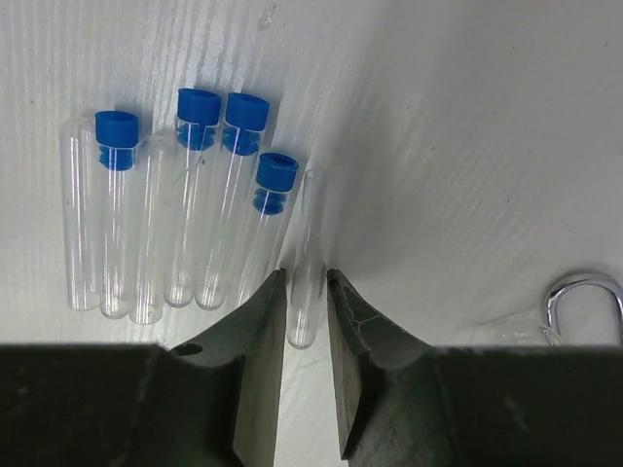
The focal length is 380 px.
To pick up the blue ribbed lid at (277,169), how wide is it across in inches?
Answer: 0.5 in
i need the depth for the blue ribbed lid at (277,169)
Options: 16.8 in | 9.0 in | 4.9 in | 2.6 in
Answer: 4.9 in
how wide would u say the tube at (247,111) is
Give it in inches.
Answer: 0.5 in
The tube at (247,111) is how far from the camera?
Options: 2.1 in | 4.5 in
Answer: 4.5 in
